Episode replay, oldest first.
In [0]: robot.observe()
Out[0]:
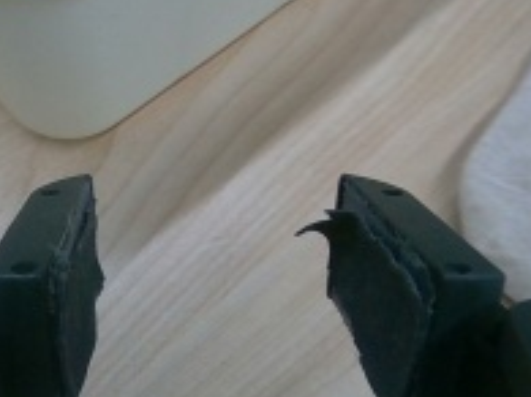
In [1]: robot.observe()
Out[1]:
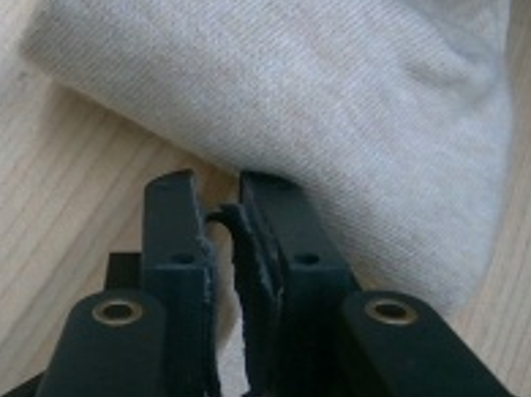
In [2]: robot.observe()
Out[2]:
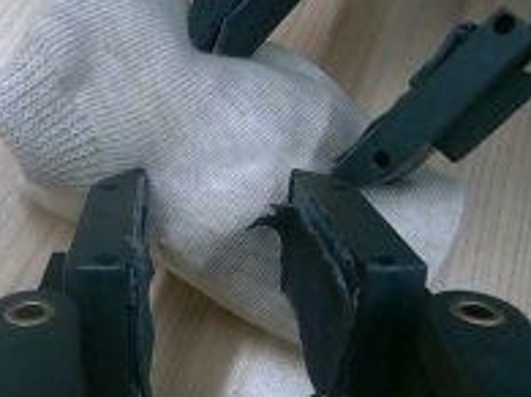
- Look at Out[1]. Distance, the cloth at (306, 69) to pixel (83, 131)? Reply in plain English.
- My estimate is 4.4 cm.
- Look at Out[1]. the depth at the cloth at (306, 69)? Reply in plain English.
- Roughly 10.3 cm.
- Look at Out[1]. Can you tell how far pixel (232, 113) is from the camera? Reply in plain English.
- It's roughly 9.8 cm from the lens.
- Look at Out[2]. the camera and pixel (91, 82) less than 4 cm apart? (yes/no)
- No.
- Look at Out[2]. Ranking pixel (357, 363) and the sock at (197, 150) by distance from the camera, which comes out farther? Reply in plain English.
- Farther: the sock at (197, 150)
